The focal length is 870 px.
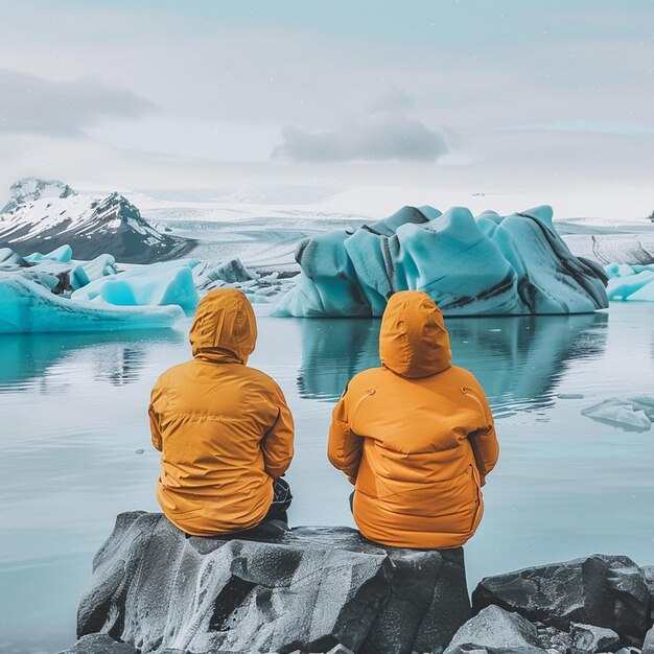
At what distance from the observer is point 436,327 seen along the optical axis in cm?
196

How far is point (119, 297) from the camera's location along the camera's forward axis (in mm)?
16031

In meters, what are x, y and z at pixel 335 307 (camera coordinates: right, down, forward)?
(0.15, -0.33, 14.63)

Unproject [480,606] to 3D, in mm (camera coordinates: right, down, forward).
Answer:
(363, 662, 2062)

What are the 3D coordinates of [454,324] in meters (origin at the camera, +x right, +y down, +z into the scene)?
(1.83, -0.04, 12.45)

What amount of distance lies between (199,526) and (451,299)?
12.0m

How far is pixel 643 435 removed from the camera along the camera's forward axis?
4.18m

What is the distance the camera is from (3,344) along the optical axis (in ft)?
31.3

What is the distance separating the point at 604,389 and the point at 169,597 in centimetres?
442

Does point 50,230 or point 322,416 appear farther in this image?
point 50,230

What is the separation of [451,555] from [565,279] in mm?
13670

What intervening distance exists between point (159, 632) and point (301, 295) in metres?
13.3

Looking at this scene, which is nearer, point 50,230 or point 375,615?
point 375,615

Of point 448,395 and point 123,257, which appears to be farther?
point 123,257

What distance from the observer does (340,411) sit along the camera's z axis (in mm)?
2096

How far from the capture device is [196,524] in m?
2.05

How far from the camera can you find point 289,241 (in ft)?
154

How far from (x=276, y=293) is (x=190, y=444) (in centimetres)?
2157

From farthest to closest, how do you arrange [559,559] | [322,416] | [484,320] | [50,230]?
[50,230] > [484,320] > [322,416] > [559,559]

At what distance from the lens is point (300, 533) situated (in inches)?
86.6

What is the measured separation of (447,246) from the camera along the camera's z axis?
43.9ft

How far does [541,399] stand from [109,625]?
3.73 m

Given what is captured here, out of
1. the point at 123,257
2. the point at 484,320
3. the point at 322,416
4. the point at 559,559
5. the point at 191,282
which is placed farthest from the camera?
the point at 123,257
